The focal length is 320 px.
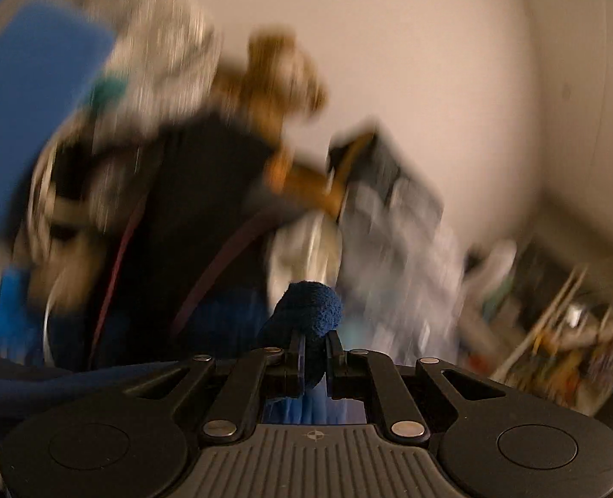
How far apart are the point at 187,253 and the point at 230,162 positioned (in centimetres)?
14.8

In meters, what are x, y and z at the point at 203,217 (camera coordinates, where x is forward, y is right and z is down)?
(0.329, -0.110, -0.034)

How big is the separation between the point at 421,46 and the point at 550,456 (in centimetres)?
116.6

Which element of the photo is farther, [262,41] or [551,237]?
[551,237]

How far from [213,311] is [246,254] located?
0.230ft

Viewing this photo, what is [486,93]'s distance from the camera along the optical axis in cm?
118.5

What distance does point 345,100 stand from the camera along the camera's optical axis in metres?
0.855

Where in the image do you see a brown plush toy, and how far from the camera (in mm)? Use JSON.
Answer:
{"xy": [282, 77], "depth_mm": 602}

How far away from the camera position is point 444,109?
1096mm

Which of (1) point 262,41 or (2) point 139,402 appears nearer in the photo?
(2) point 139,402

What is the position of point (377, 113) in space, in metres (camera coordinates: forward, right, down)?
(0.939, 0.221, -0.432)

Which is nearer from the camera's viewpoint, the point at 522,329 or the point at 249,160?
the point at 249,160

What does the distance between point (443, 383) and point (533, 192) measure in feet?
9.076

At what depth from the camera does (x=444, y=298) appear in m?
0.620

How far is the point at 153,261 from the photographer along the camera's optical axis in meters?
0.283

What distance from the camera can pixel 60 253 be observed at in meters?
0.279

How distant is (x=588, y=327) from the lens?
1628mm

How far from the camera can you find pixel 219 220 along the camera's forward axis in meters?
0.332
